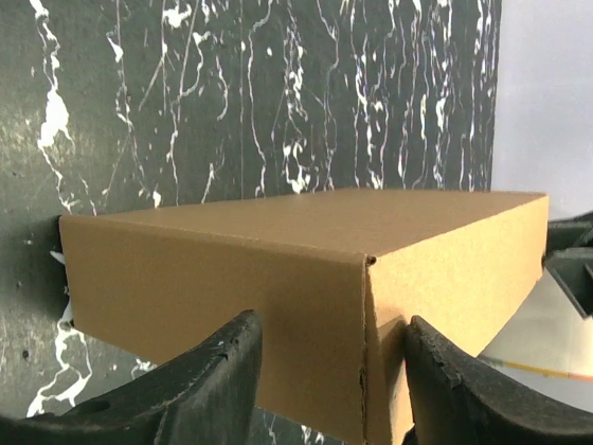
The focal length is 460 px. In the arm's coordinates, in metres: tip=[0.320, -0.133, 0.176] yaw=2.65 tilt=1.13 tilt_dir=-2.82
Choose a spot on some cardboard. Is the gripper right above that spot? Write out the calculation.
Cardboard: at (346, 260)
Where the gripper would land: (77, 263)
Error right in the picture ≈ -0.016 m (measured parallel to the ground, though from here the point appears right of the landing spot)
Error up in the picture ≈ 0.021 m
Picture right, in the arm's axes = (cos(yaw), sin(yaw)) = (cos(2.65), sin(2.65)) = (-0.882, 0.472)
Picture up, in the arm's axes = (-sin(yaw), cos(yaw)) = (-0.472, -0.882)
Move = error right · picture right + error up · picture up = -0.016 · (-0.882, 0.472) + 0.021 · (-0.472, -0.882) = (0.004, -0.026) m
New position = tip + move = (0.320, -0.133) + (0.004, -0.026) = (0.324, -0.159) m
Length of the move = √(0.004² + (-0.026)²) = 0.026 m
Lined up (within 0.02 m)? 0.026 ≥ 0.02, so no
